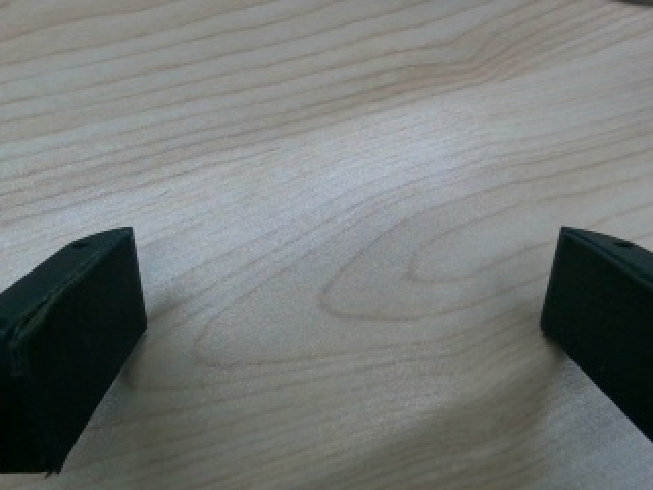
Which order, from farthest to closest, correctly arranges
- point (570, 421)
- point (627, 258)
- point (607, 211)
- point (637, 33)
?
point (637, 33) > point (607, 211) > point (570, 421) > point (627, 258)

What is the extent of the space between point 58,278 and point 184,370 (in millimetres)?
40

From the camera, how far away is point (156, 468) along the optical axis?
0.089 meters

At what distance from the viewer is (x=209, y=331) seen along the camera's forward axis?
0.102 metres

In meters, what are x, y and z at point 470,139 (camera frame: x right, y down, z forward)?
(0.042, -0.030, 0.130)

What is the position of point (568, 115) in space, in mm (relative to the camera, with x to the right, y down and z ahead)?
(73, -39, 136)

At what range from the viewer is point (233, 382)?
97mm

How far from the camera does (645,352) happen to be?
0.231 ft

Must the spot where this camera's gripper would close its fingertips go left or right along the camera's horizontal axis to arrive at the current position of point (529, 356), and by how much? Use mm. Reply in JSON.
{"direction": "right", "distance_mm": 41}

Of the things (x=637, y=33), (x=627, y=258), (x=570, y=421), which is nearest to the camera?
(x=627, y=258)

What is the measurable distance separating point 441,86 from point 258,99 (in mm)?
57

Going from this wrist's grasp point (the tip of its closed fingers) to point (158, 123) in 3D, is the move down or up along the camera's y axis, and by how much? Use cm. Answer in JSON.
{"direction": "up", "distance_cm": 3.8}

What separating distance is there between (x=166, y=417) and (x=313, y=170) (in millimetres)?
72

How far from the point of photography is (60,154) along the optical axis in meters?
0.121

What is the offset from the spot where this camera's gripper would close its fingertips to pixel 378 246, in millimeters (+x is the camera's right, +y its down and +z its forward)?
(8, -2, 2)

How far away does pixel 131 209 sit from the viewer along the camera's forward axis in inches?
4.52

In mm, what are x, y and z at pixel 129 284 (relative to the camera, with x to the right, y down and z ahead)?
(-37, 8, 82)

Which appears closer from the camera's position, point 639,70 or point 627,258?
point 627,258

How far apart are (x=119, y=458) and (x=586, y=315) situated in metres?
0.096

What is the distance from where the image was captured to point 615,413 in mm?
98

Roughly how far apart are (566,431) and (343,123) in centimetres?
9.5

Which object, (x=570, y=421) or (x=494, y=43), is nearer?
(x=570, y=421)

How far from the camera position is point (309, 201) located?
118 millimetres

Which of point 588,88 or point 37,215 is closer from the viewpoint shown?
point 37,215

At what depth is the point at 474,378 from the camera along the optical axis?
100mm

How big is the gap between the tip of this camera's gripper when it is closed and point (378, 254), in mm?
8

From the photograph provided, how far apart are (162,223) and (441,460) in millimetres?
86
